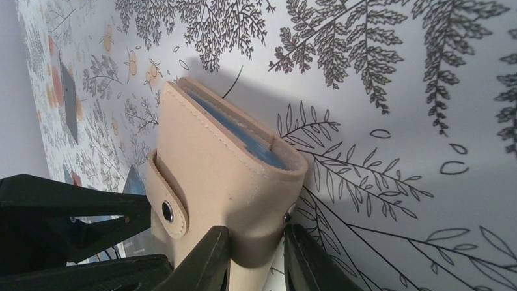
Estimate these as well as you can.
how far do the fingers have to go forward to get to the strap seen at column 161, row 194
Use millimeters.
31 millimeters
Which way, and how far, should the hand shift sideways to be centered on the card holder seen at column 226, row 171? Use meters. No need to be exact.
Left 0.01 meters
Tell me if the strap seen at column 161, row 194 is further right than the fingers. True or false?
False
